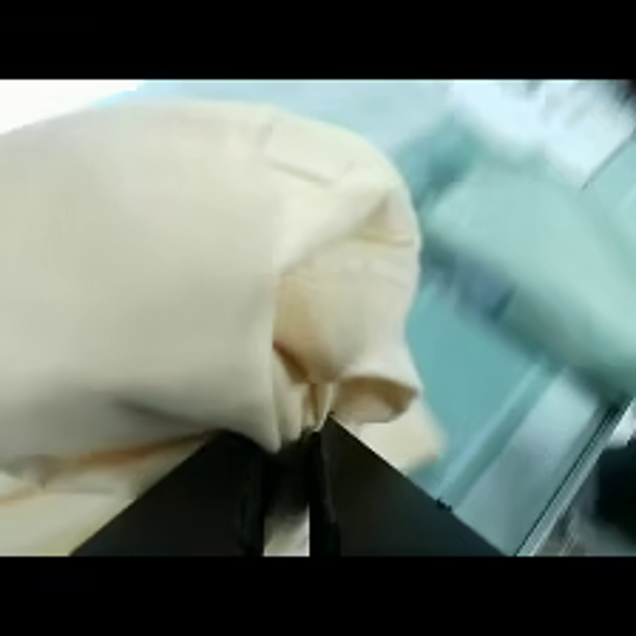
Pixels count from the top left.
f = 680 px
Please report the distance between the lens and the spot at <21, 103>. In millimetres, please. No need to be exact. Tell me briefly.
It's about 472 millimetres away.
